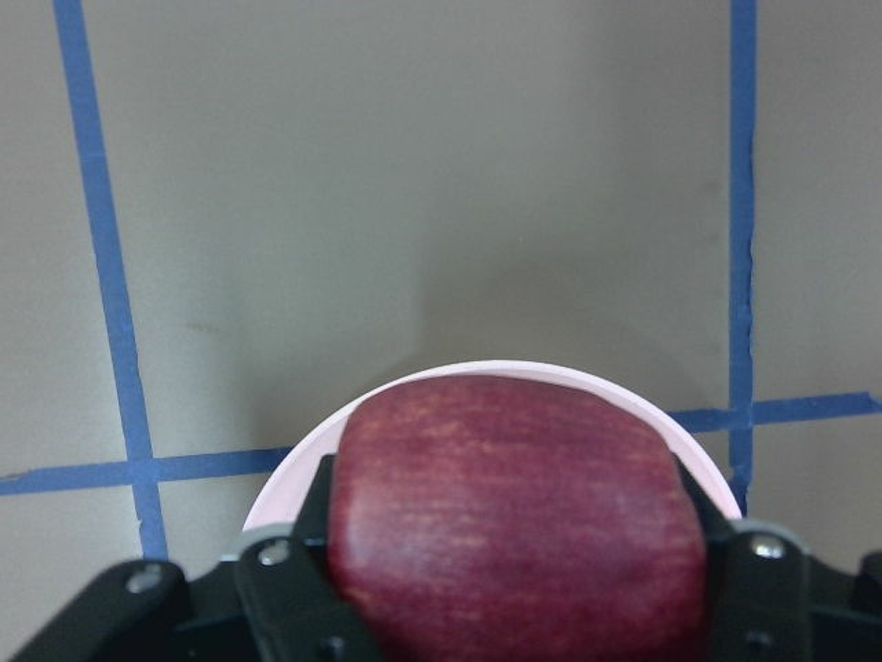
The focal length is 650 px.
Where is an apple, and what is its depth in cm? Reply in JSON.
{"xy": [513, 520], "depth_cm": 11.3}
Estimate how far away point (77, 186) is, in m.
0.236
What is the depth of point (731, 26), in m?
0.238
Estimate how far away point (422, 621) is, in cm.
10.8
